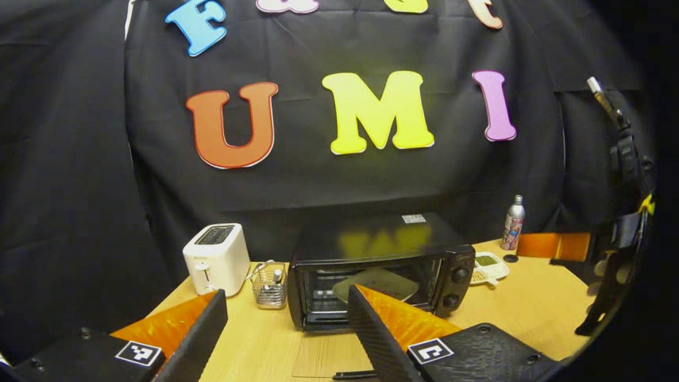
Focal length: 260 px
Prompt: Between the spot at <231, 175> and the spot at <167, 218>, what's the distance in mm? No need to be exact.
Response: 301 millimetres

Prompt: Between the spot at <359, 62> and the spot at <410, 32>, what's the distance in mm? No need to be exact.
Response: 251 millimetres

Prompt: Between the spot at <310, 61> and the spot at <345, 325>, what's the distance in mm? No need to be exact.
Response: 806 millimetres

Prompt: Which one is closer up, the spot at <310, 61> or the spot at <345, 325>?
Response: the spot at <345, 325>

